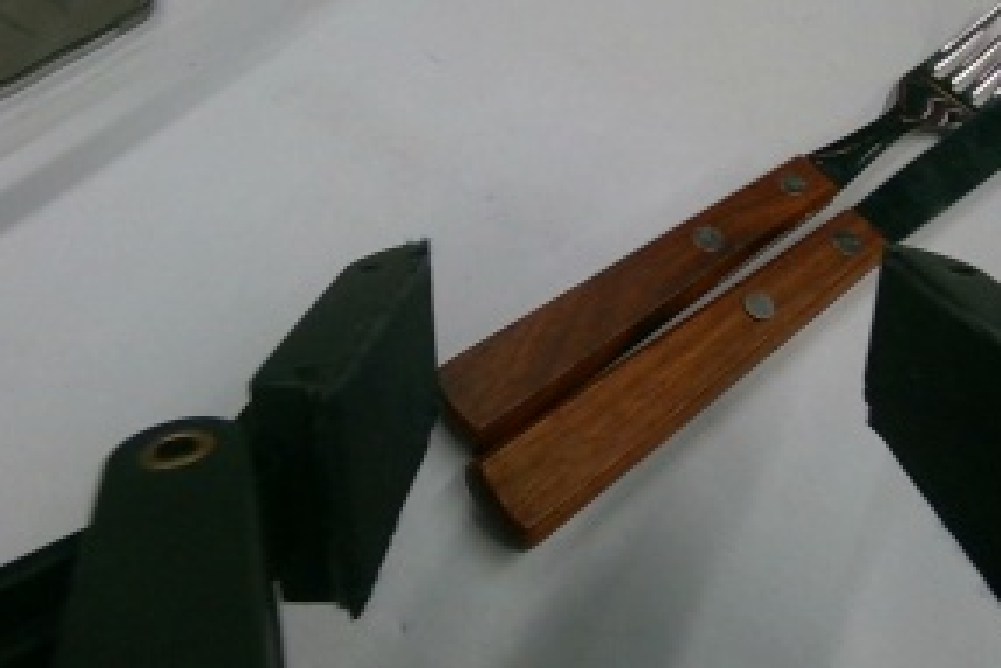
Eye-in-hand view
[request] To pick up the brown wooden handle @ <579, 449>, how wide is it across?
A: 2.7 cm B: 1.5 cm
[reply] B: 1.5 cm
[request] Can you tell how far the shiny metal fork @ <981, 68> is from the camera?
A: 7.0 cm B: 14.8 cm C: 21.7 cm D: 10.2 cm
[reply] C: 21.7 cm
